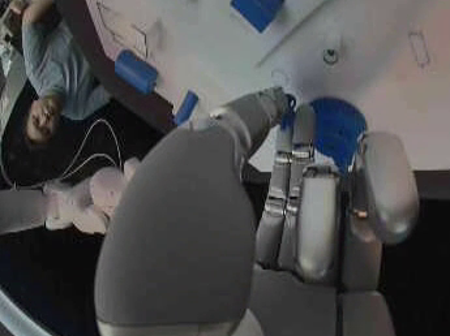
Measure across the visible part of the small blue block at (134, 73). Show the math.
Real size ≈ 3.3 cm
Opposite edges: (128, 83), (143, 61)
Size in the image = sqrt((143 - 128)^2 + (83 - 61)^2) = 27 px
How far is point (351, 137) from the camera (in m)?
0.128
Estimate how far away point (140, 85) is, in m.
0.213
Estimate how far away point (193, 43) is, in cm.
14.3
